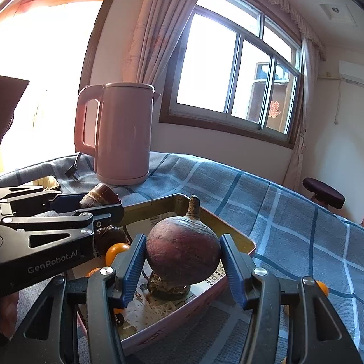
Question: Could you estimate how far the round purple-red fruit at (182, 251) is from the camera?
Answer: 89 millimetres.

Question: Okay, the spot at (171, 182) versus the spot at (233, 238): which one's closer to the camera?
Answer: The spot at (233, 238).

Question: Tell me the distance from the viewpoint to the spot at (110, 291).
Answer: 61 millimetres.

